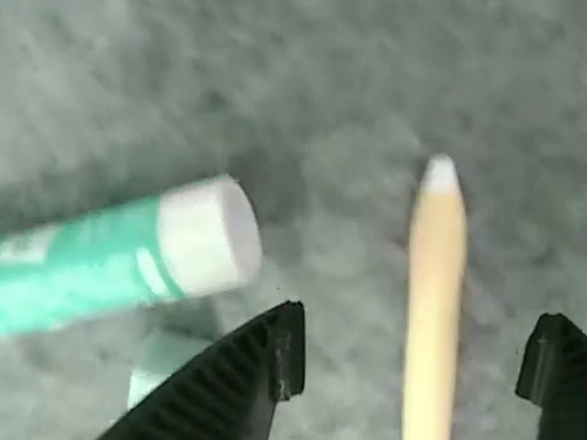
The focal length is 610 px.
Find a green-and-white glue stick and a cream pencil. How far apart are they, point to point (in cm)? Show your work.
Green-and-white glue stick: pixel (75, 267), depth: about 12.3 cm
Cream pencil: pixel (435, 293), depth: about 13.3 cm
Difference across the image: about 7.4 cm
Depth difference = 13.3 - 12.3 = 1.0 cm
Total distance = sqrt(difference across the image^2 + depth difference^2) = sqrt(7.4^2 + 1.0^2) = 7.5 cm
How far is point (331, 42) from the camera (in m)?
0.116
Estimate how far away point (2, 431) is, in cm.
15.4
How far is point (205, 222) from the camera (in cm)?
11.9
